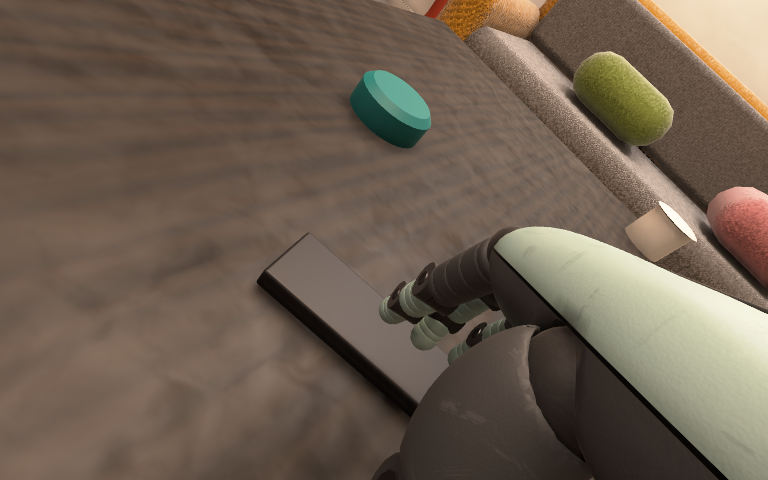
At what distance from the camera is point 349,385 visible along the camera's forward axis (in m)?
0.236

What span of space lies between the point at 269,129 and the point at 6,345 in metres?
0.228

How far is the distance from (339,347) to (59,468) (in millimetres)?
129

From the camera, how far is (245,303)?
0.229m

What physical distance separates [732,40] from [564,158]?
2033mm

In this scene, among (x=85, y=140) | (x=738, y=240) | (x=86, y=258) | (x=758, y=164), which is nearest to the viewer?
(x=86, y=258)

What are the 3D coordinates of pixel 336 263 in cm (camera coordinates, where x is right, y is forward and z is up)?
(-3.0, 26.9, -1.5)

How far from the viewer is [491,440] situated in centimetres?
7.1

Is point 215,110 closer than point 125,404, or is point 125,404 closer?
point 125,404

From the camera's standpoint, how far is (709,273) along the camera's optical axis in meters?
1.563

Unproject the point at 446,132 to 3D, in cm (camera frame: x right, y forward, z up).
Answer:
(8.5, 57.2, 14.6)

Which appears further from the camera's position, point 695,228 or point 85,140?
point 695,228

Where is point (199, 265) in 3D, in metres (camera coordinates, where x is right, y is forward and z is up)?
(-0.100, 0.227, -0.014)

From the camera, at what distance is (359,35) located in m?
0.607

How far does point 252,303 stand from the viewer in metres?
0.231

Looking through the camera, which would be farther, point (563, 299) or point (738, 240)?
point (738, 240)

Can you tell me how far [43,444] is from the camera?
0.147 metres

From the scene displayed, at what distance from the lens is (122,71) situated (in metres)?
0.282

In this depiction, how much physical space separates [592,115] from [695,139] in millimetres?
549

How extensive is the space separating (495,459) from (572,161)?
3.145 feet

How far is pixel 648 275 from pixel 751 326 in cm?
1.8

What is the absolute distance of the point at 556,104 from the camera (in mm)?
1678

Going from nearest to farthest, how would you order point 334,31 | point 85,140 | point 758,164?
point 85,140, point 334,31, point 758,164
